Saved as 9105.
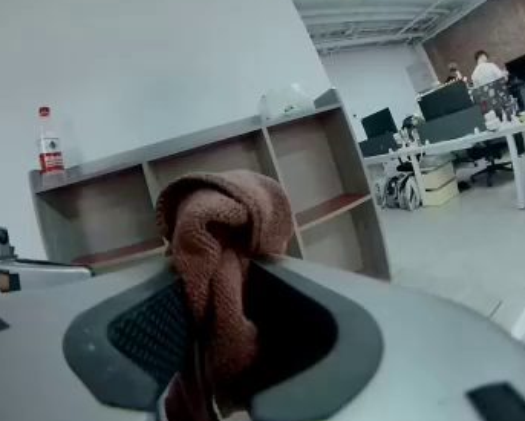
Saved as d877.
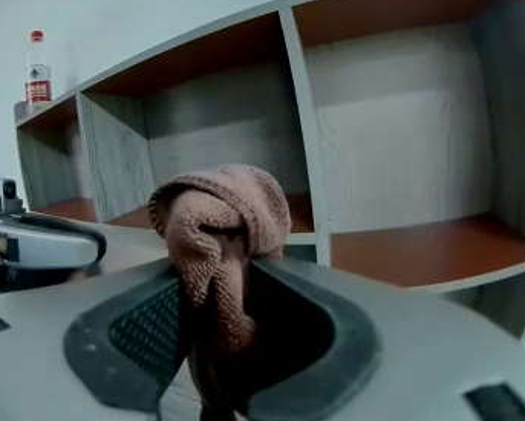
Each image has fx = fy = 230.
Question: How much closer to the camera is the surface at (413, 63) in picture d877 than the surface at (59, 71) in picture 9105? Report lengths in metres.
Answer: 0.236m

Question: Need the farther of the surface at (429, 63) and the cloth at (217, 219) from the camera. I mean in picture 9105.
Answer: the surface at (429, 63)

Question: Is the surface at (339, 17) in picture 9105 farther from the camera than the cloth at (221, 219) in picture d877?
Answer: yes

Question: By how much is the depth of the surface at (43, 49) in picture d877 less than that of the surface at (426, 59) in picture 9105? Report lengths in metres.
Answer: 3.738m

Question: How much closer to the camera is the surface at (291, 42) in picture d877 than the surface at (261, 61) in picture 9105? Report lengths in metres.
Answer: 0.511m

